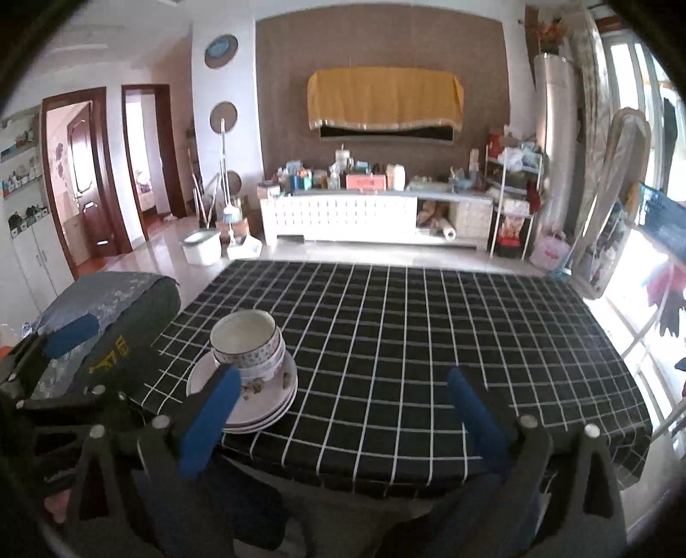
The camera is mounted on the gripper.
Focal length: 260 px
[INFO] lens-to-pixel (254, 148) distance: 1.94 m
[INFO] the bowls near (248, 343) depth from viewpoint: 0.36 m
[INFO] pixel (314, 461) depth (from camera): 0.30 m
